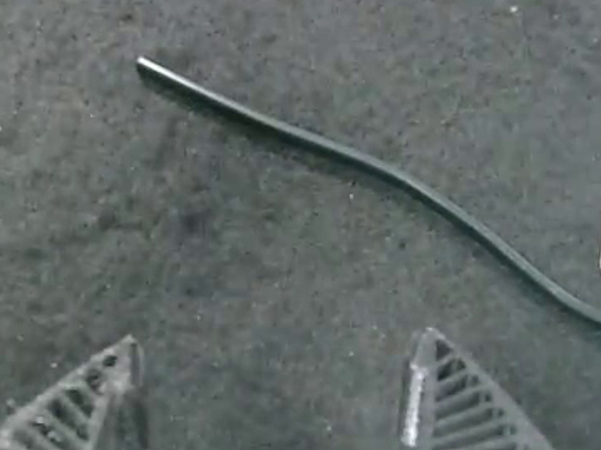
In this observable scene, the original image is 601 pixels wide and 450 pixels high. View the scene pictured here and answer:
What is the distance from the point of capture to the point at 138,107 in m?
0.18

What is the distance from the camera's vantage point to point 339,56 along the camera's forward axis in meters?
0.19

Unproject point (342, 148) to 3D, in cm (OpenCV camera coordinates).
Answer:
(0.9, -1.7, 17.6)

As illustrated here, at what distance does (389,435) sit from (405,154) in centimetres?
6.4

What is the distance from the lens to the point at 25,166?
0.546ft

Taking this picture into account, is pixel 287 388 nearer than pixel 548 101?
Yes

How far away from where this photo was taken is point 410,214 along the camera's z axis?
173 millimetres

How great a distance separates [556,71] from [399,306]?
2.86 inches

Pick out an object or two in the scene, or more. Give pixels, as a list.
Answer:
- black cord (359,161)

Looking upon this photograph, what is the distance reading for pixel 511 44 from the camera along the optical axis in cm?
19.4

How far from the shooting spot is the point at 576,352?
16.6 cm

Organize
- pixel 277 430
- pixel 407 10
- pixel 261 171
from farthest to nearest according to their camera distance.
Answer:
pixel 407 10 → pixel 261 171 → pixel 277 430

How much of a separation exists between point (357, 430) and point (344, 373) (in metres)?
0.01

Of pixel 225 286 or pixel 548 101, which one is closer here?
pixel 225 286

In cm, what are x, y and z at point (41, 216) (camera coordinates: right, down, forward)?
(-5.7, -0.2, 16.2)

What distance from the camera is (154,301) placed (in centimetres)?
15.8

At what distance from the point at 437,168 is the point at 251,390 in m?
0.07

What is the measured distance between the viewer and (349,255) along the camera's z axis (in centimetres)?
16.8
